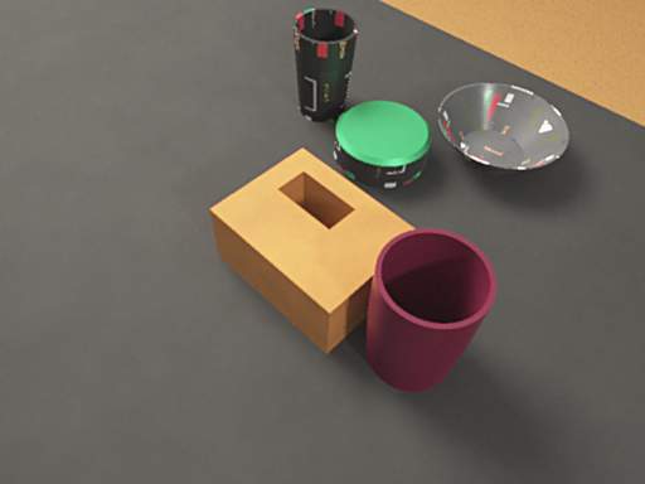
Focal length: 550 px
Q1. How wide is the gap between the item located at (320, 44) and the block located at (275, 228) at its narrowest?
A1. 9.4 cm.

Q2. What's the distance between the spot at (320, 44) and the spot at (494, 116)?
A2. 18.9 cm.

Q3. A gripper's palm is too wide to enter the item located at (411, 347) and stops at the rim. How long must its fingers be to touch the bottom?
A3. 8.9 cm.

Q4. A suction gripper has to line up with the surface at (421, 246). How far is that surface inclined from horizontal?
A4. 90°.

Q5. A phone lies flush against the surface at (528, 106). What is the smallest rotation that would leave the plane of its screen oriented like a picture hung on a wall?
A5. 37°.

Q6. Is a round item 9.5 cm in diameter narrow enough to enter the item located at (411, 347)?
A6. No.

